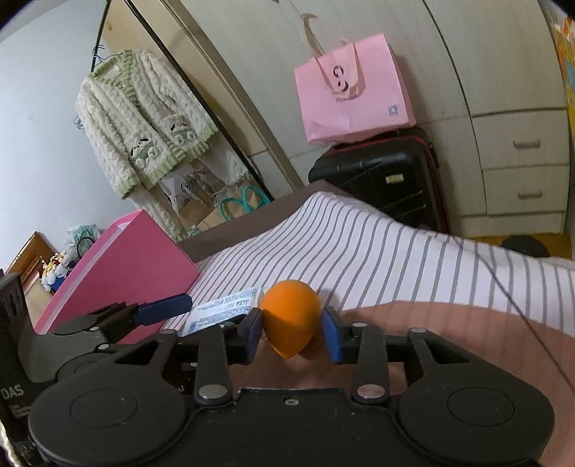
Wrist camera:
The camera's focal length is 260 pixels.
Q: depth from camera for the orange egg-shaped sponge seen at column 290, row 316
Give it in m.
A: around 0.136m
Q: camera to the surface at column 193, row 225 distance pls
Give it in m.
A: around 1.287m
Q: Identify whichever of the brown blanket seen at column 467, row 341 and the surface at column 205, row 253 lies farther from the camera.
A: the surface at column 205, row 253
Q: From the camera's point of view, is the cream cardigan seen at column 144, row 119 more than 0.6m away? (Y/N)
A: Y
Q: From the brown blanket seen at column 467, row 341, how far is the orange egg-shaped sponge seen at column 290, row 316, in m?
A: around 0.097m
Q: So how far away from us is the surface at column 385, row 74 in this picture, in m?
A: around 0.511m
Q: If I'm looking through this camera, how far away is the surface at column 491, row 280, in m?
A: around 0.126m
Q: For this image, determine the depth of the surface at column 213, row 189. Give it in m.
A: around 1.546m
